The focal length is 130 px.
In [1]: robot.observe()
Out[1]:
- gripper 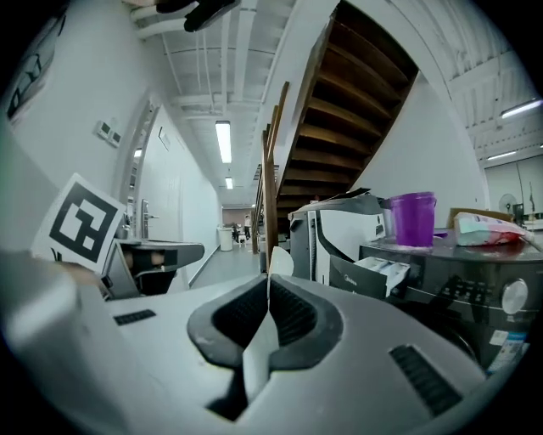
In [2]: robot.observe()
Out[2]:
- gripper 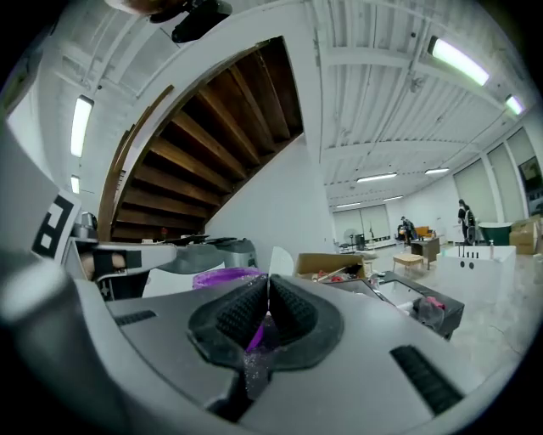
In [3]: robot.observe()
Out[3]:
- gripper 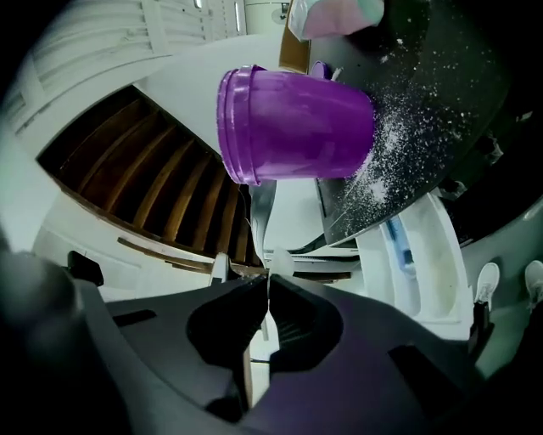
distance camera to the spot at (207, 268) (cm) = 144
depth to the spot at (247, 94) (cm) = 9
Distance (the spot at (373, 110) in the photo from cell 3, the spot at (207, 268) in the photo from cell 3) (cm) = 181
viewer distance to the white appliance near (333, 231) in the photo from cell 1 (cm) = 72
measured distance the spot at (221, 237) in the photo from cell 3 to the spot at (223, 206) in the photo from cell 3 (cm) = 43
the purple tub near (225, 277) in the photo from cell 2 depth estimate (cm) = 34
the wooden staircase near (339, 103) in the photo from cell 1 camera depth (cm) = 98
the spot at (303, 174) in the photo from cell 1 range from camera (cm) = 161
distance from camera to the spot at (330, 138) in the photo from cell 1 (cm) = 122
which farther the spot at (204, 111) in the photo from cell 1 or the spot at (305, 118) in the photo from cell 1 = spot at (204, 111) in the photo from cell 1
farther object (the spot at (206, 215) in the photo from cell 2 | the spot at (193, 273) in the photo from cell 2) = spot at (206, 215) in the photo from cell 2
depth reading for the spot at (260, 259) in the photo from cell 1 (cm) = 208
